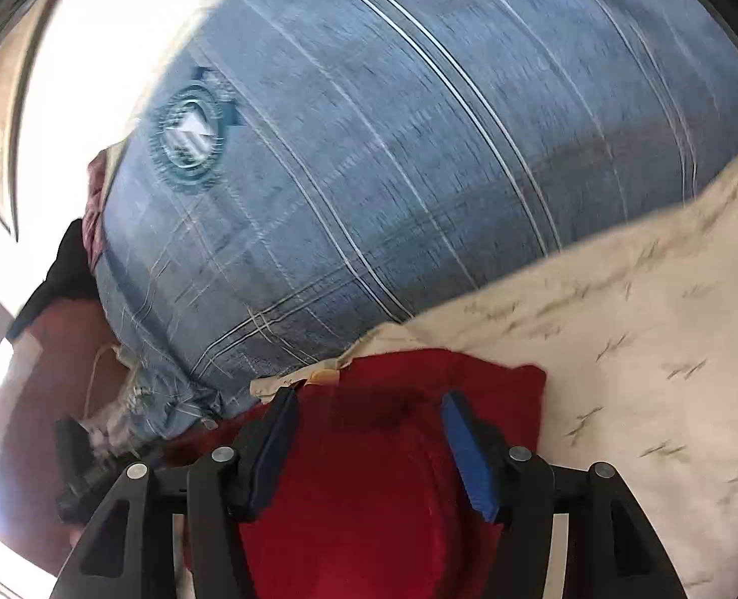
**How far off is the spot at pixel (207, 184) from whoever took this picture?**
28.6cm.

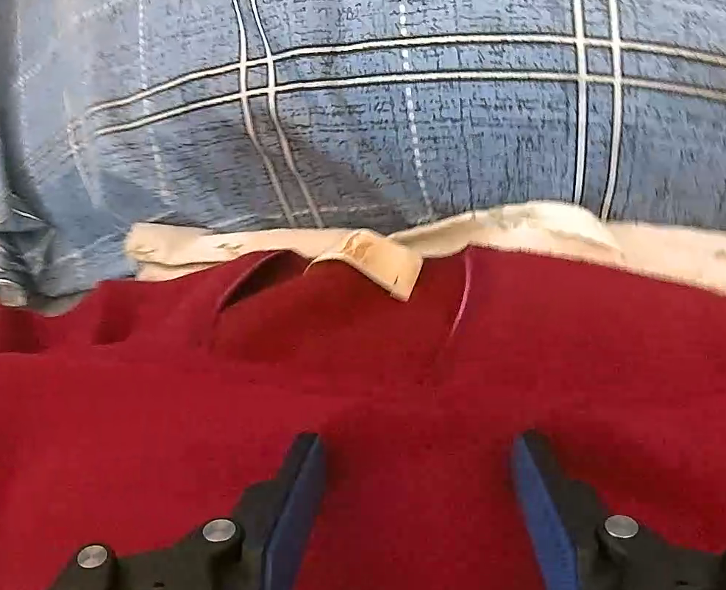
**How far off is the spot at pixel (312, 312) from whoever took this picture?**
16.7cm.

